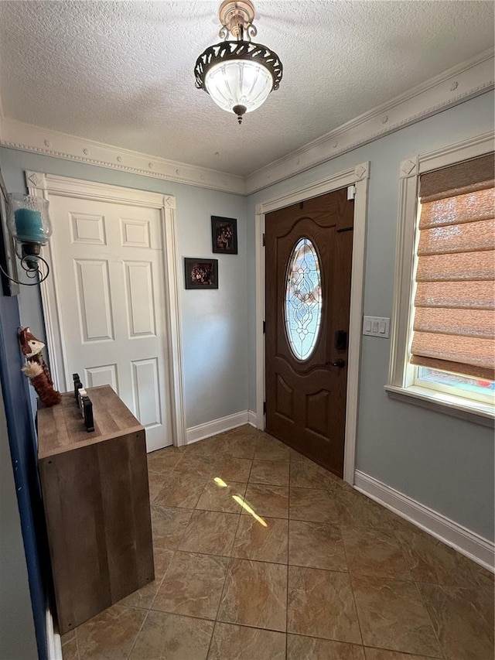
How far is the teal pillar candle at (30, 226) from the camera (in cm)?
124.2
